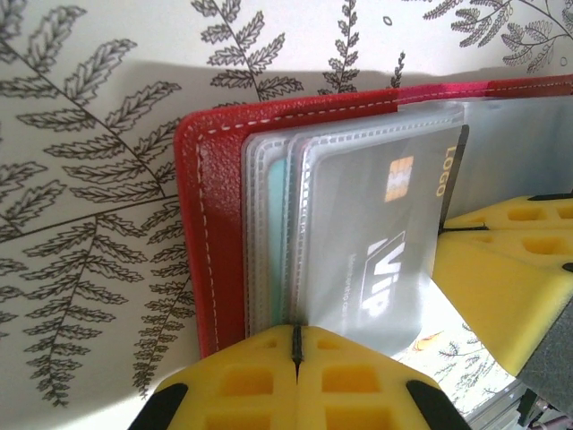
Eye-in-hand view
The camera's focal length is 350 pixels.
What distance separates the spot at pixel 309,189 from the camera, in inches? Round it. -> About 3 inches.
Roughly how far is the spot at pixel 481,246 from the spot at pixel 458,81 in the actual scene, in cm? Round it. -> About 5 centimetres.
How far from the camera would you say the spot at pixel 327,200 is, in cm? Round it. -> About 8 centimetres.
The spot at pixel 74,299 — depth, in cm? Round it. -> About 7 centimetres.
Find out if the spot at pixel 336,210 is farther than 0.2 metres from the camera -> No.
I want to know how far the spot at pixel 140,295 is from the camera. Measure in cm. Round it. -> About 8 centimetres.
